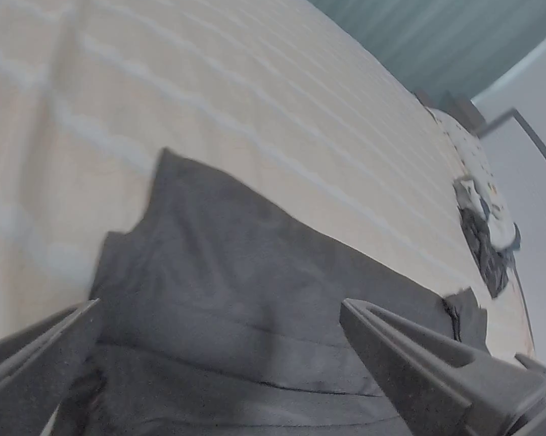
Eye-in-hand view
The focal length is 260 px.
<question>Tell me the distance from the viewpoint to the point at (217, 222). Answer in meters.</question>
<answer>0.146m.</answer>
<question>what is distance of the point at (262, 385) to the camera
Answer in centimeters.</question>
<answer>12.7cm.</answer>
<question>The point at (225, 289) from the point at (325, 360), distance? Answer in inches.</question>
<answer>3.4in.</answer>
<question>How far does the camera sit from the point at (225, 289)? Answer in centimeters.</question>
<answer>13.5cm.</answer>
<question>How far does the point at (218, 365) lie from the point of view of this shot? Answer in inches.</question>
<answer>4.6in.</answer>
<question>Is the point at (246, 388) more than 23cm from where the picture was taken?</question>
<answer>No.</answer>
